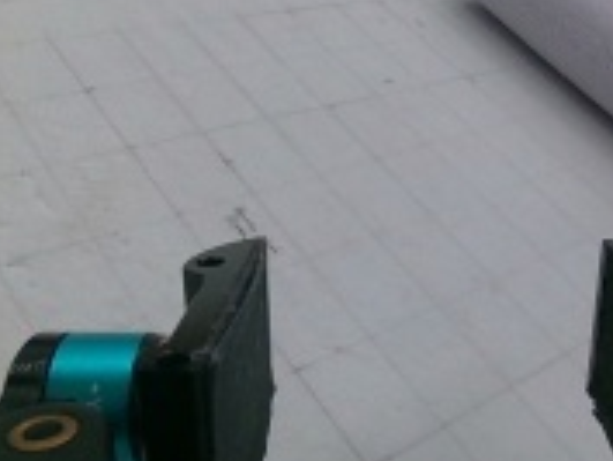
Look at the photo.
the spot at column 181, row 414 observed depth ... 74 millimeters
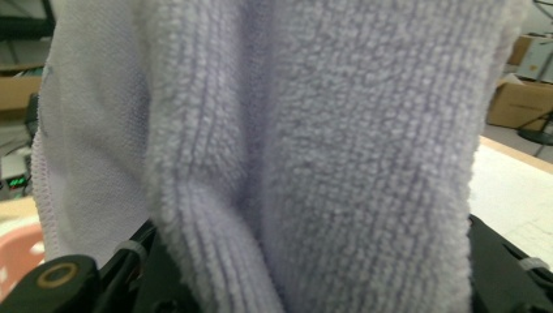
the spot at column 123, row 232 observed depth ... 108 millimeters
